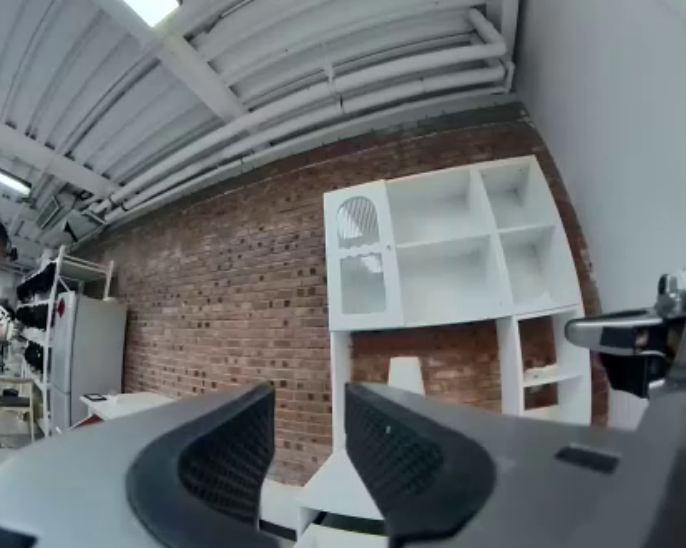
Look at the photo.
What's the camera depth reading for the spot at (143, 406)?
Looks like 1.29 m.

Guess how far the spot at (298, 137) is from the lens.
1.59 m or so.

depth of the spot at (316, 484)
Approximately 0.68 m.

